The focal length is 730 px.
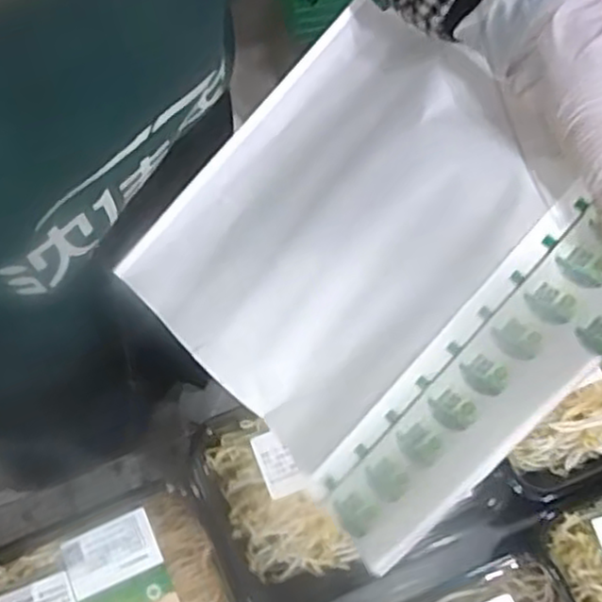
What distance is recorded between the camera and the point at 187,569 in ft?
1.487

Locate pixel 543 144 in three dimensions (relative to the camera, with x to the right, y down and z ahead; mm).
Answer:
(108, -71, 343)

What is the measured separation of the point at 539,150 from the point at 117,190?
193 millimetres

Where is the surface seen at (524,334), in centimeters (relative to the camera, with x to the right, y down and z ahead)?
(9.5, 1.4, 33.4)

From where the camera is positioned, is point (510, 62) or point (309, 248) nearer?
point (510, 62)

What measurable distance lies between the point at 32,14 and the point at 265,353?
0.213m

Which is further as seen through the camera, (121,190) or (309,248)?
(309,248)

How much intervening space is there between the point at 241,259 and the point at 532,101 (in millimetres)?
163

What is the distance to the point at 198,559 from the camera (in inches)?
17.89

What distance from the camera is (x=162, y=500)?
0.467 meters

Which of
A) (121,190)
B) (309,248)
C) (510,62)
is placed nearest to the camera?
(121,190)

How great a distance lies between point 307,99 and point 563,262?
0.543 ft

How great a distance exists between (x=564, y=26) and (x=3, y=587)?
42.2 cm

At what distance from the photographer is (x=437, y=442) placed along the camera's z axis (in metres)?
0.329

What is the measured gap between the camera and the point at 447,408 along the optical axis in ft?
1.095

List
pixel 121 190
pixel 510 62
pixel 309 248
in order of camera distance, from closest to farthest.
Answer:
1. pixel 121 190
2. pixel 510 62
3. pixel 309 248

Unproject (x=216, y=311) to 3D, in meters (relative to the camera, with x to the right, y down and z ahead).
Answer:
(-0.047, 0.005, 0.394)

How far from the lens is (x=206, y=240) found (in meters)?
0.406

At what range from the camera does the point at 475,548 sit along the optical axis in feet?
1.771

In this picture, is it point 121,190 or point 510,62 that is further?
point 510,62

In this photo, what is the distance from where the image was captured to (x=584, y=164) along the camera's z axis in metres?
0.321

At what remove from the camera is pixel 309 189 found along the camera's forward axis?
398 mm

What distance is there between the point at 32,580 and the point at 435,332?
0.281 m
